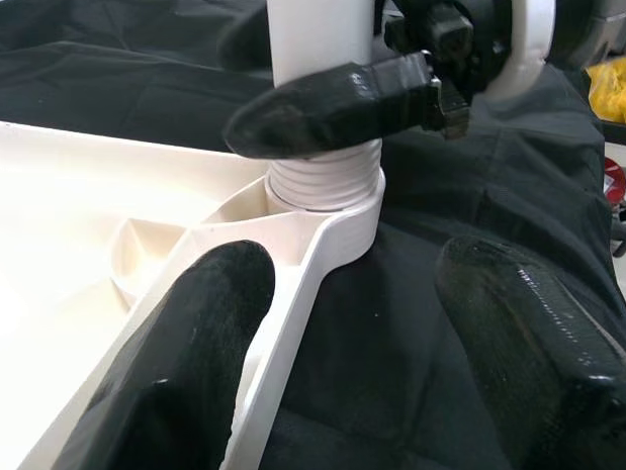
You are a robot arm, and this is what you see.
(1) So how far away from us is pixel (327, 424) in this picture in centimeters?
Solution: Maybe 15.0 centimeters.
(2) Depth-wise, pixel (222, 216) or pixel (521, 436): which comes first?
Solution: Closer: pixel (521, 436)
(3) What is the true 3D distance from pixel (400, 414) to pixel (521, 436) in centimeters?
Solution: About 9.4 centimeters, straight-line.
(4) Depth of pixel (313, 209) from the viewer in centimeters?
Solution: 17.9 centimeters or so.
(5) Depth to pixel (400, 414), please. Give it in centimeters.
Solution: It's about 15.2 centimeters away.
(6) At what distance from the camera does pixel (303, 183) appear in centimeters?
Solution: I'd estimate 17.3 centimeters.
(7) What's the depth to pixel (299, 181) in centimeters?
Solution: The camera is 17.3 centimeters from pixel (299, 181).
